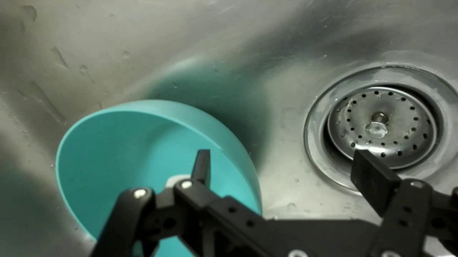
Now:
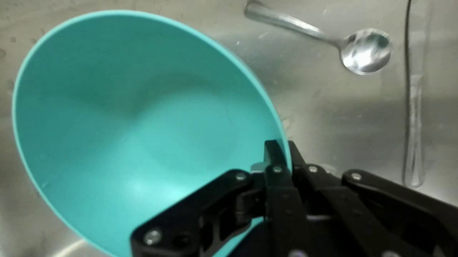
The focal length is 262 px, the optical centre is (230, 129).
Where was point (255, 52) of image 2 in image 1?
out of view
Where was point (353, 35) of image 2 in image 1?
out of view
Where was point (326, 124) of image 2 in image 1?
out of view
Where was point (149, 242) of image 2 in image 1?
on the gripper
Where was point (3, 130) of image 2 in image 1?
[70, 115]
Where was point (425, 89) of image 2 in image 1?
out of view
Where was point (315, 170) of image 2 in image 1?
on the gripper
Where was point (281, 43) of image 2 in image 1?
out of view
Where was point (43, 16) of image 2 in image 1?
out of view
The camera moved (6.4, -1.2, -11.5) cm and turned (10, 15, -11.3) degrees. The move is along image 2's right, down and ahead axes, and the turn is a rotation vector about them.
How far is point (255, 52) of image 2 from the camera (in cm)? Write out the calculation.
Same point in image 1: out of view, so can't triangulate
Estimated depth ~ 29.2 cm
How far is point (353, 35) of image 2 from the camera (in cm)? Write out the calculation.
Same point in image 1: out of view, so can't triangulate
Estimated depth ~ 27.7 cm
